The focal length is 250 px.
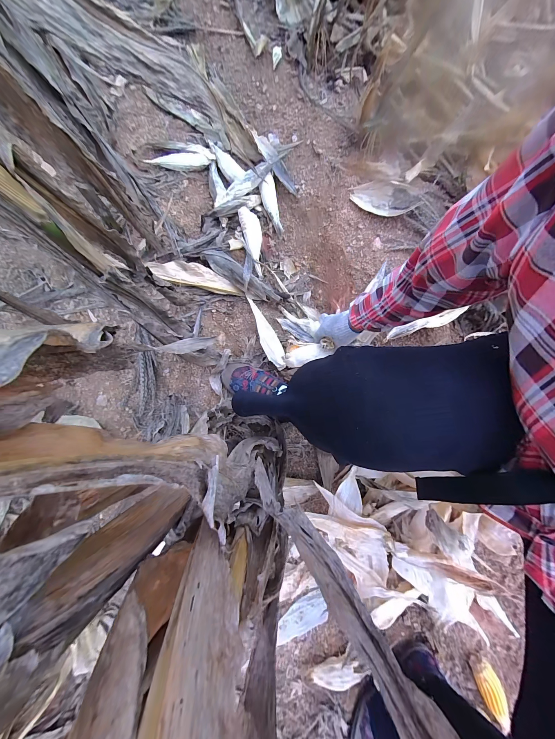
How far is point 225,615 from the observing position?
0.112 m

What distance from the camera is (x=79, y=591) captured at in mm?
97

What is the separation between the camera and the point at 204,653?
0.307 feet

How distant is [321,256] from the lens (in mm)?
735

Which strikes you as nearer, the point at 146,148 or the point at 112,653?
the point at 112,653

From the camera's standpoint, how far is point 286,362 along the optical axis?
2.124 feet

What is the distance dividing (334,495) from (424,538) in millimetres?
214

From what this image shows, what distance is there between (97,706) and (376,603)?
0.638 m

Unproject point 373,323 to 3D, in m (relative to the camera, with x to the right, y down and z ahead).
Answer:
(0.185, -0.089, 0.487)

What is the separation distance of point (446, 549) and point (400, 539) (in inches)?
5.12

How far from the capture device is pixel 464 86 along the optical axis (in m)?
0.682

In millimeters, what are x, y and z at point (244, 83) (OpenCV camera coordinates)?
(-108, -928, 817)

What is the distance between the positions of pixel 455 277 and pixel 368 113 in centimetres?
75.9

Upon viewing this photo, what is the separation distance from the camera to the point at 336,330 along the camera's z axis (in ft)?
1.944

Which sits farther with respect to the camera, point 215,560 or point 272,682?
point 272,682

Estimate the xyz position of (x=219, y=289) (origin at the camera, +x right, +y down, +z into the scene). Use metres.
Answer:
(-0.154, -0.213, 0.667)

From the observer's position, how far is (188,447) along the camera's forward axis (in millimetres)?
148

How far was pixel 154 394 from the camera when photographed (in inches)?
24.70

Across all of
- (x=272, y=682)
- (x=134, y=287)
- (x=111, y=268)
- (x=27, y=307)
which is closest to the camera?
(x=272, y=682)

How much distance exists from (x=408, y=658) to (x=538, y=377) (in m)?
0.731

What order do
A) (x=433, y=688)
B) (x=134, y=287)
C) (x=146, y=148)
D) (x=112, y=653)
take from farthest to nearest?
1. (x=146, y=148)
2. (x=433, y=688)
3. (x=134, y=287)
4. (x=112, y=653)

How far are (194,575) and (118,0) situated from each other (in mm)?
1748

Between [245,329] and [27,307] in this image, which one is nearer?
[27,307]
